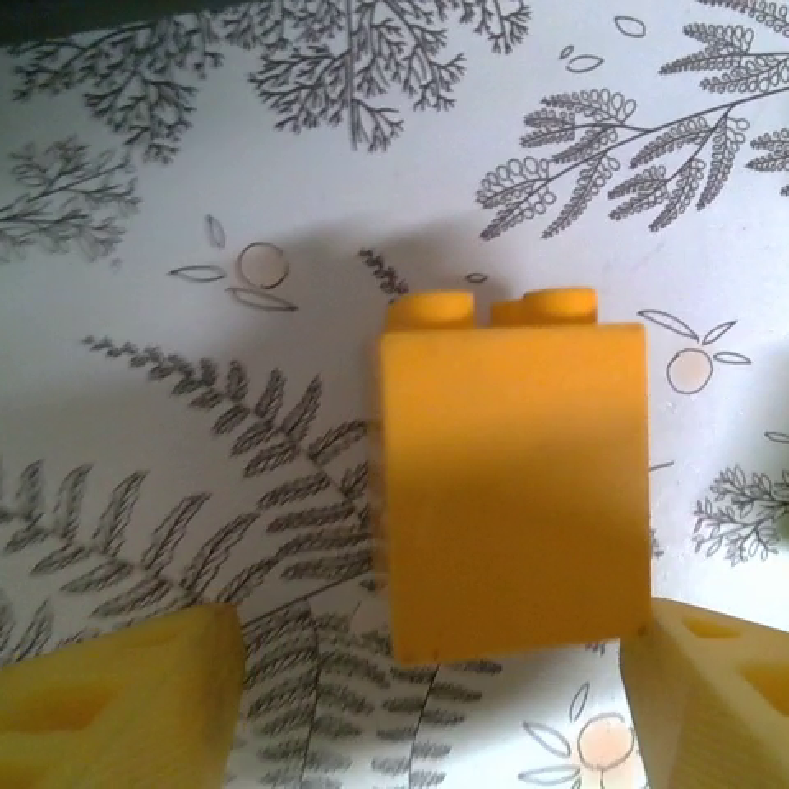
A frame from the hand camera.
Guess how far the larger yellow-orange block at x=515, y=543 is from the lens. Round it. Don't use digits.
Seven centimetres
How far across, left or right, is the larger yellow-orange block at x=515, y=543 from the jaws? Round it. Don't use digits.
Right by one centimetre
